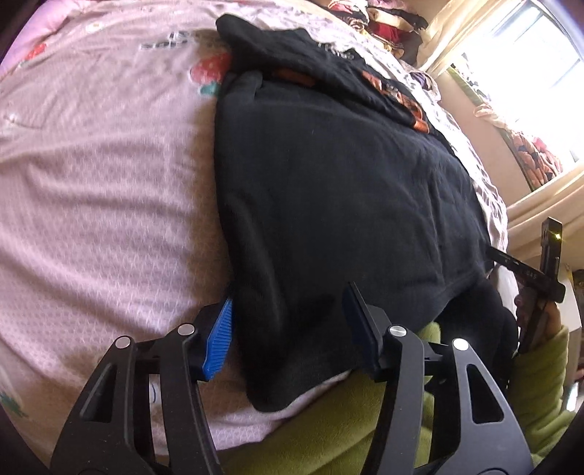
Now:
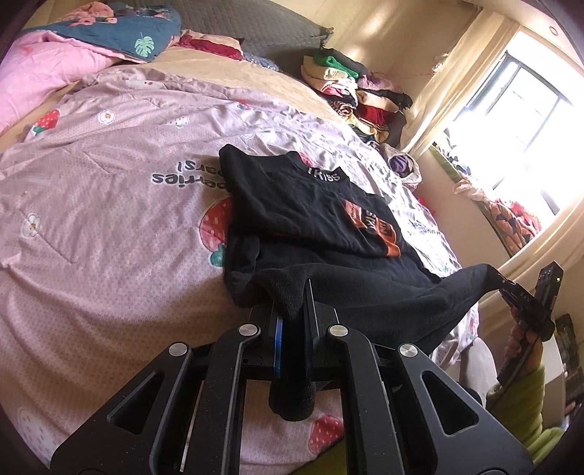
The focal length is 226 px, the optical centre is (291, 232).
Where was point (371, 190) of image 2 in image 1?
[390, 78]
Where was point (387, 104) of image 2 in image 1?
[400, 23]
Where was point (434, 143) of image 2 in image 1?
[453, 65]
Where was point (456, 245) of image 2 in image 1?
hidden
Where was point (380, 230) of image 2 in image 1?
[404, 103]
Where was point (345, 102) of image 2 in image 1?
[355, 18]
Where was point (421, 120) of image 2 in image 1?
[437, 40]
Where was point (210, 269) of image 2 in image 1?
[198, 98]
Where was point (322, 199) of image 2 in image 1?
[336, 62]
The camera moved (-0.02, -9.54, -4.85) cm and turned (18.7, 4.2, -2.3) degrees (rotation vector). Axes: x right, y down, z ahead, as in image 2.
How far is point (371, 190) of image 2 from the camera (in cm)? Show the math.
Same point in image 1: (390, 78)
Lens distortion: too large to triangulate
Depth by eye ≈ 57.9 cm
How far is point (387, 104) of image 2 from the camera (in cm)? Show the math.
Same point in image 1: (400, 23)
Lens distortion: too large to triangulate
Depth by eye ≈ 166.5 cm
